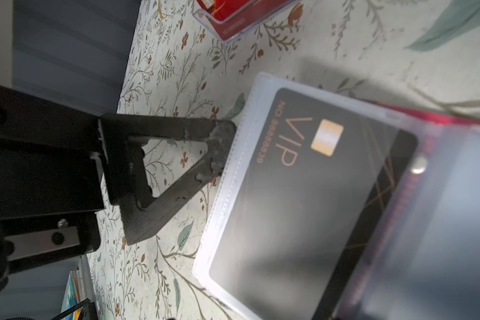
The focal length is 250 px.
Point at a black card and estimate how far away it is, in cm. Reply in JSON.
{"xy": [331, 158], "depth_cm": 9.3}
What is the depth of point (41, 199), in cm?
10.6
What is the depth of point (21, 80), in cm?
45.3
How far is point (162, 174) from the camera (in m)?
0.269
